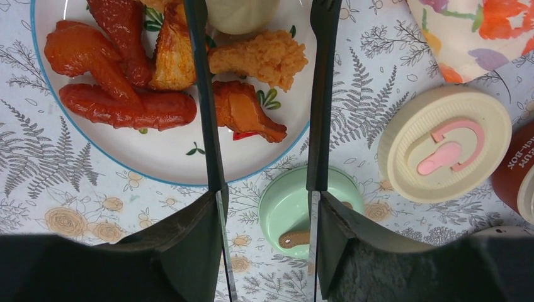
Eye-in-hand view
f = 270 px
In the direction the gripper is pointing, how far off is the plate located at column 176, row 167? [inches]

approximately 2.6 in

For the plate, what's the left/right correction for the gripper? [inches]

left: 3.3 in

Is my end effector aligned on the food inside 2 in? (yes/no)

yes

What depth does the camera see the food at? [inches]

approximately 7.1 in

